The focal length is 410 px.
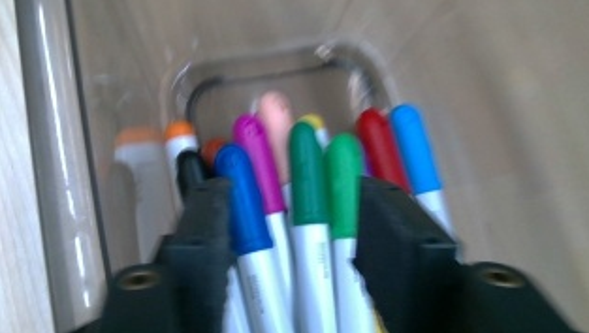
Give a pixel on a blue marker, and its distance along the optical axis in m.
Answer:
(243, 198), 0.173 m

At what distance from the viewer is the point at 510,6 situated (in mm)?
268

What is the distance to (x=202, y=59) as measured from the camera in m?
0.218

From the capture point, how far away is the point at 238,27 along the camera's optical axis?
22.7 centimetres

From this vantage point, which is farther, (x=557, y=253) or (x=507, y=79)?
(x=507, y=79)

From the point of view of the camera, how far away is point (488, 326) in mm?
60

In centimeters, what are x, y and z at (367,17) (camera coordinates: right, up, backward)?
(4.2, 8.6, -24.5)

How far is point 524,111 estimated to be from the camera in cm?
25.1

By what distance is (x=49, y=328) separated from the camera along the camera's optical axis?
0.172 metres

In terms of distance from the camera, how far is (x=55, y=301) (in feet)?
0.573

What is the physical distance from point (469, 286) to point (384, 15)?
21.1 cm

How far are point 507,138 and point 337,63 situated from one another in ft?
0.348

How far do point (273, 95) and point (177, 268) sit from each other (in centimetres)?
14.1

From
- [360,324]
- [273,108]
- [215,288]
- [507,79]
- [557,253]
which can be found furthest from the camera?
[507,79]

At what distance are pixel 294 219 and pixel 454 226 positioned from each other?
96 millimetres

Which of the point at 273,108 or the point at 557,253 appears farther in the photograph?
the point at 557,253

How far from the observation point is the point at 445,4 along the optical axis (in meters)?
0.259

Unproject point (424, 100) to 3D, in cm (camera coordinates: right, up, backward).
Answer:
(7.2, 3.7, -23.9)
